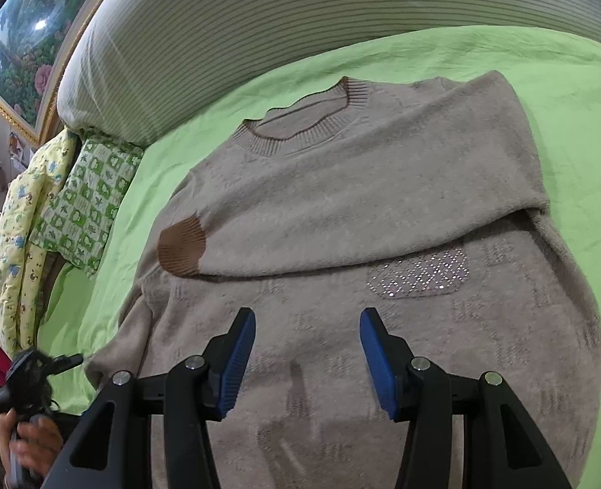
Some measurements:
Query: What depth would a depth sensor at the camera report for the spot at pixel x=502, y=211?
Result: Its depth is about 141 millimeters.
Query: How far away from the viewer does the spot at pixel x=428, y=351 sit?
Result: Around 142 millimeters.
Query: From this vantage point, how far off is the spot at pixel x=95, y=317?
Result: The depth is 374 millimeters.
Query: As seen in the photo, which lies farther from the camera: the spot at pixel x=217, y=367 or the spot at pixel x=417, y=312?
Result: It would be the spot at pixel x=417, y=312.
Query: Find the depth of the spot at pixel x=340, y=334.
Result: It's 171 millimeters away.
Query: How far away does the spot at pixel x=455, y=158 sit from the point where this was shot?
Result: It's about 176 millimeters away.
